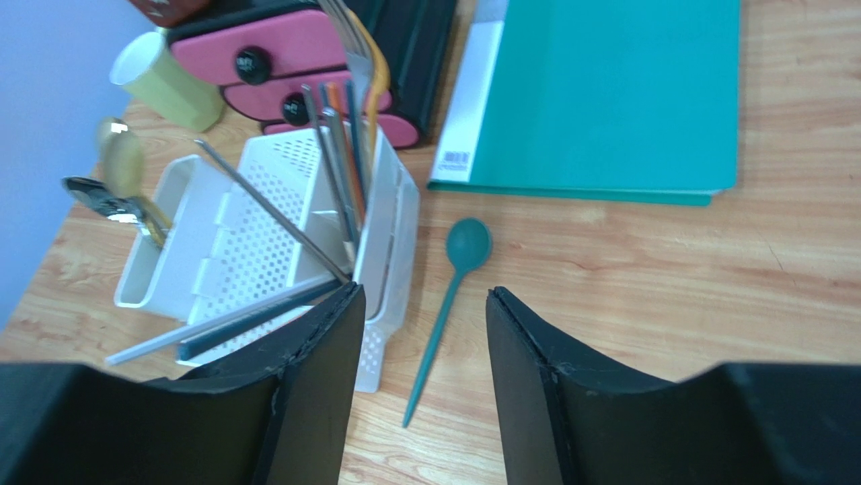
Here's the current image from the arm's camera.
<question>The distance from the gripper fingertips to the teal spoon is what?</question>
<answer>225 mm.</answer>
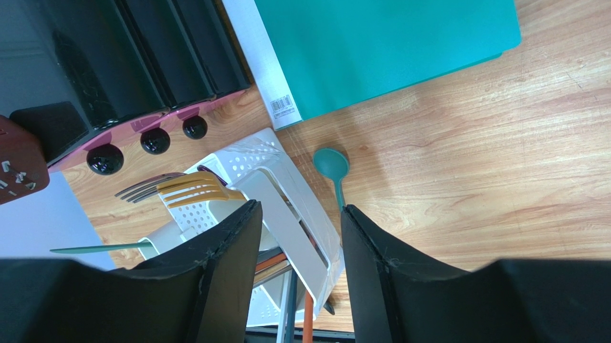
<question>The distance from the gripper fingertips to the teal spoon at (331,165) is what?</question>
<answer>200 mm.</answer>
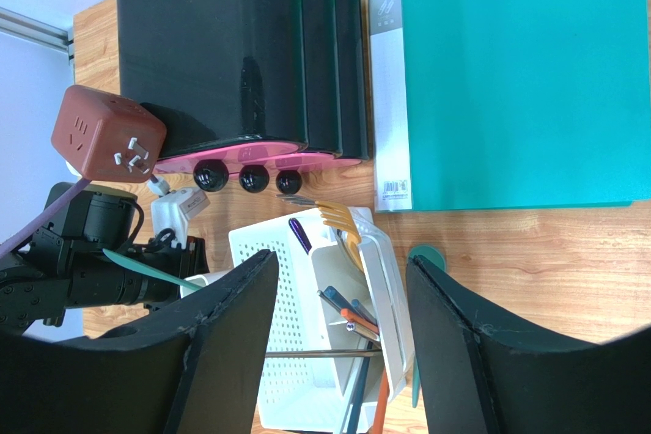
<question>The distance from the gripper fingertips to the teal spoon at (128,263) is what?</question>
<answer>333 mm.</answer>
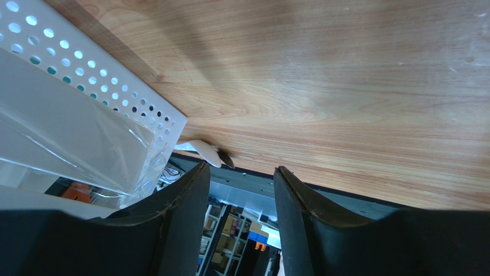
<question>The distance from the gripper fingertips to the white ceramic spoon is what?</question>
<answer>145 mm.</answer>
